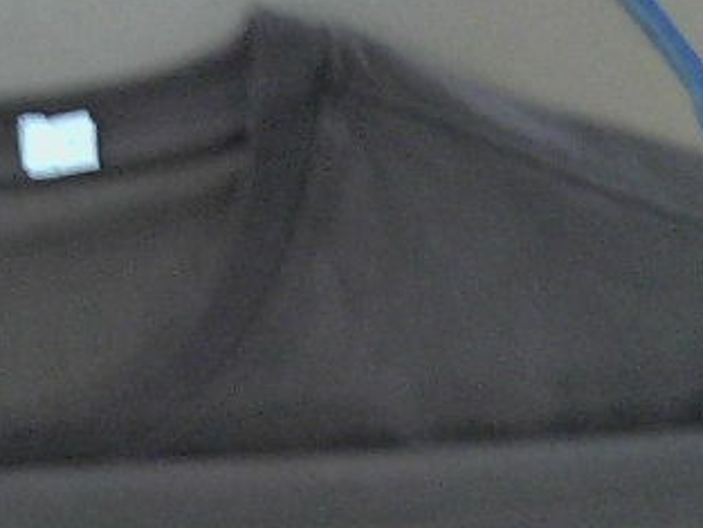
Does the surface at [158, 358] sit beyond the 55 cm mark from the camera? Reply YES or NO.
NO

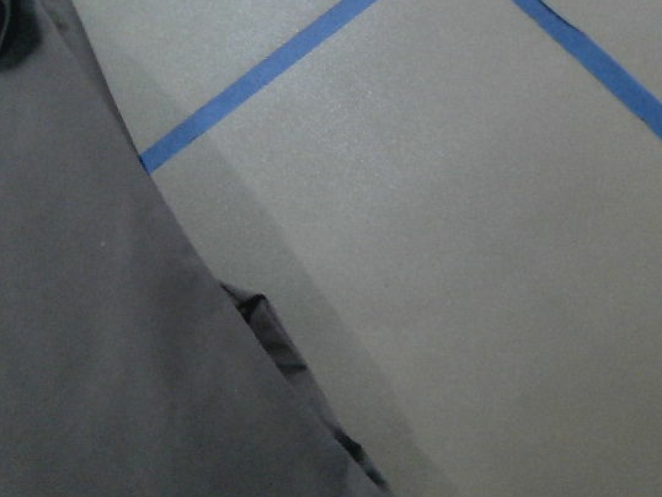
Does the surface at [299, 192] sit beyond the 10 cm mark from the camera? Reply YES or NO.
YES

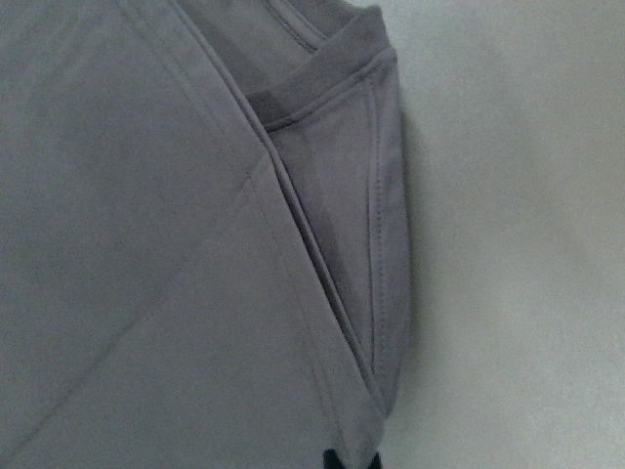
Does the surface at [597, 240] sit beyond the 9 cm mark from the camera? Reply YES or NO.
YES

